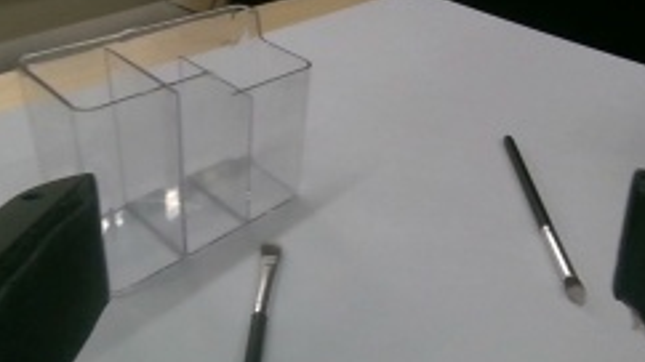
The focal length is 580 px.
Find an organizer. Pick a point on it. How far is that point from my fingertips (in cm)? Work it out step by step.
Where the fingertips would meet: pixel (354, 198), depth ~ 11.4 cm
Organizer: pixel (177, 123), depth ~ 24.5 cm
Ahead = object depth - fingertip depth = 24.5 - 11.4 = 13.1 cm
Right of the fingertips ~ -6.3 cm
Down from the fingertips ~ -2.3 cm
Total distance = sqrt(ahead**2 + right**2 + down**2) = sqrt(13.1**2 + (-6.3)**2 + (-2.3)**2) = 14.7 cm
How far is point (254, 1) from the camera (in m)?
1.524
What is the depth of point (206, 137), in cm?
26.2
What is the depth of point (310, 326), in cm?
26.5
